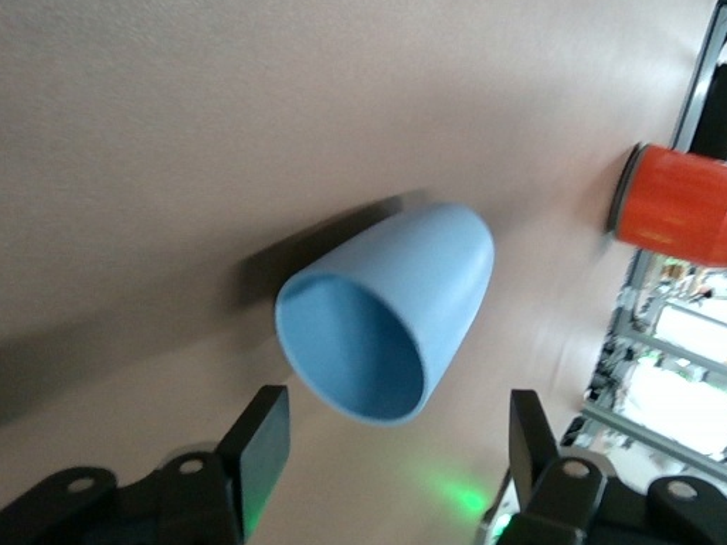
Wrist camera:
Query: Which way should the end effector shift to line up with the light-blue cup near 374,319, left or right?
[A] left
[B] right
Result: [A]
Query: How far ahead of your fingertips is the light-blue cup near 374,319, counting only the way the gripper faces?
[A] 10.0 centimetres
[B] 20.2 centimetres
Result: [A]
